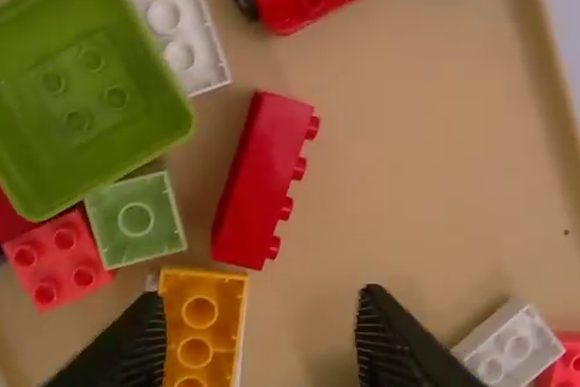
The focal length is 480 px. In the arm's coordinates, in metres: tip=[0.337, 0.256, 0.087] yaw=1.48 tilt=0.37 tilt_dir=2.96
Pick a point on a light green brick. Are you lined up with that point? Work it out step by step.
Light green brick: at (133, 213)
Going straight down, the gripper lands at: (254, 216)
Gap right in the picture ≈ -0.047 m
Gap up in the picture ≈ 0.000 m
Picture right, in the arm's axes = (cos(yaw), sin(yaw)) = (cos(1.48), sin(1.48)) = (0.091, 0.996)
Picture up, in the arm's axes = (-sin(yaw), cos(yaw)) = (-0.996, 0.091)
Move = gap right × picture right + gap up × picture up = -0.047 × (0.091, 0.996) + 0.000 × (-0.996, 0.091) = (-0.004, -0.047) m
Goal = tip + move = (0.337, 0.256) + (-0.004, -0.047) = (0.333, 0.209) m
Distance to move = √((-0.004)² + (-0.047)²) = 0.047 m
Lined up (within 0.02 m)? 0.047 ≥ 0.02, so no
